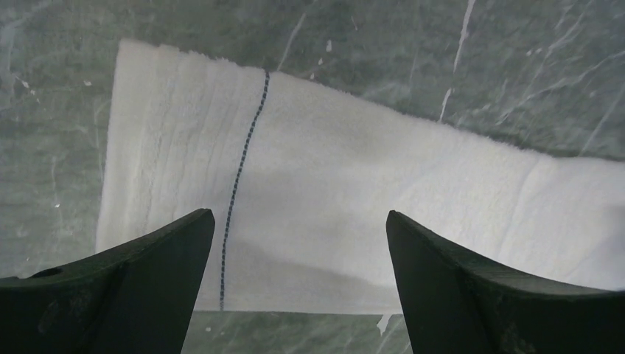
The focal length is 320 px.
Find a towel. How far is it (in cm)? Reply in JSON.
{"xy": [242, 141], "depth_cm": 19.9}
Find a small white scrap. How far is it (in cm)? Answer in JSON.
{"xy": [382, 324], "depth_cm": 27.9}
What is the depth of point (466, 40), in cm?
23.2
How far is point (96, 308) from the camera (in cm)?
6.9
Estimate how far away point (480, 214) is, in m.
0.271
